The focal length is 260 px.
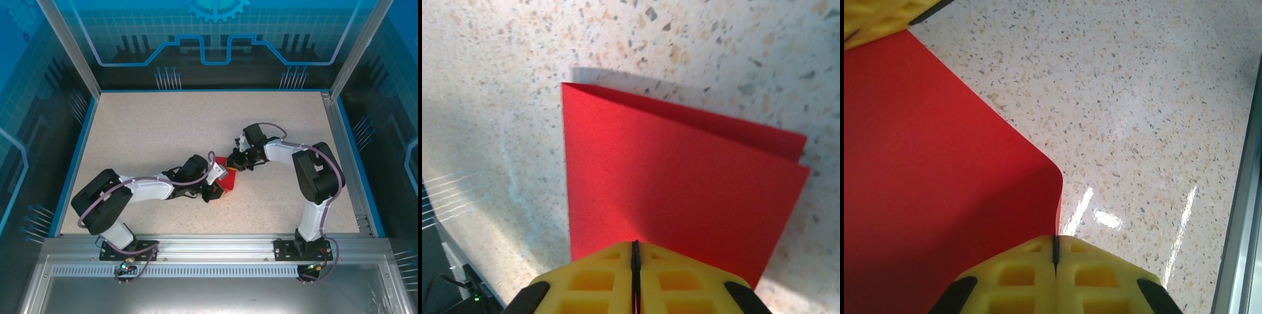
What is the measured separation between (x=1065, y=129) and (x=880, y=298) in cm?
12.3

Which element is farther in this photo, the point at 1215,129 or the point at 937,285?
the point at 1215,129

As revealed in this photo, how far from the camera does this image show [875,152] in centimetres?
11.1

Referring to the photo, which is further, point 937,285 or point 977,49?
point 977,49

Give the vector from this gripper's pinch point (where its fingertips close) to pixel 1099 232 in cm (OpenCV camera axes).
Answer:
(2.7, 1.1, 6.1)

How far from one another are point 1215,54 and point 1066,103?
0.658 ft

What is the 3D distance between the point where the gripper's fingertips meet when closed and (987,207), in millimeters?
48

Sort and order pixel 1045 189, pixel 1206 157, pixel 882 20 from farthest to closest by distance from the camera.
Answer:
pixel 1206 157, pixel 1045 189, pixel 882 20

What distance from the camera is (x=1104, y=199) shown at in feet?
0.527

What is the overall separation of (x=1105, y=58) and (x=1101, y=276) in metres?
0.166

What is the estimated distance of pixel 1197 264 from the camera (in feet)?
0.587

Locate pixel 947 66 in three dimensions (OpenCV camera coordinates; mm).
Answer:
(-59, -50, 141)

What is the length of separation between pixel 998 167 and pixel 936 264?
0.173 ft

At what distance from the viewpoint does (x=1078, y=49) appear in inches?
7.25

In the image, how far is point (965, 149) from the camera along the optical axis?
12.9cm

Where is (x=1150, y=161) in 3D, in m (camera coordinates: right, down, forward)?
(0.071, 0.003, 0.185)

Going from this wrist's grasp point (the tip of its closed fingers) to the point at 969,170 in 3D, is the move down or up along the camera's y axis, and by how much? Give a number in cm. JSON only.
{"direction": "up", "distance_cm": 2.7}

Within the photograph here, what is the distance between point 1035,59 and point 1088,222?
0.109m

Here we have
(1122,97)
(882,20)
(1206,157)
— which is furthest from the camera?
(1206,157)

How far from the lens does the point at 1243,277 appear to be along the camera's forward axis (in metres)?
0.193

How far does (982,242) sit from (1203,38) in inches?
11.26

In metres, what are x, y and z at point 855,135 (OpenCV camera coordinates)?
(-0.086, -0.009, 0.110)

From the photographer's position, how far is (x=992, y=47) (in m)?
0.156

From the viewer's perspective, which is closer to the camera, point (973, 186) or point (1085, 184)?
point (973, 186)

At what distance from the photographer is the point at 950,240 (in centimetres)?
11.5

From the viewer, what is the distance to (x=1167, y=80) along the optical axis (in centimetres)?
21.8

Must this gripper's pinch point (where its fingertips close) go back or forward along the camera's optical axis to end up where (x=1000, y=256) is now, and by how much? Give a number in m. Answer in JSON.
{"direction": "back", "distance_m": 0.020}
